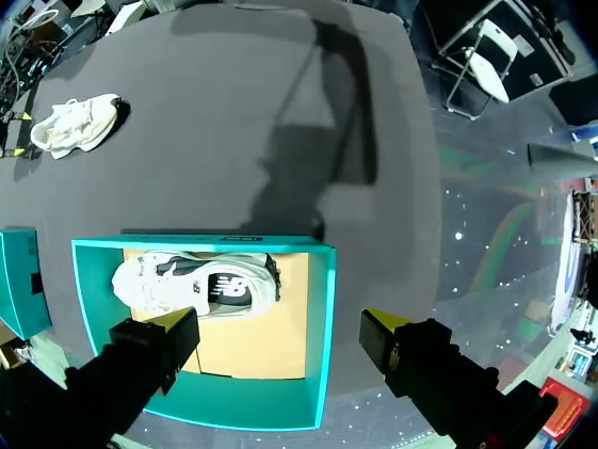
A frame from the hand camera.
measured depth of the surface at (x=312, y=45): 372 mm
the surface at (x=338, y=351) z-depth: 388 mm
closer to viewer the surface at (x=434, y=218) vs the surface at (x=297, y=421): the surface at (x=297, y=421)
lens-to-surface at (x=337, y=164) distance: 383 mm
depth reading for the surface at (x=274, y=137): 370 mm
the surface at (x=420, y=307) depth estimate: 409 mm
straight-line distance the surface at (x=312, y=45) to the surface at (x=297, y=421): 707 mm
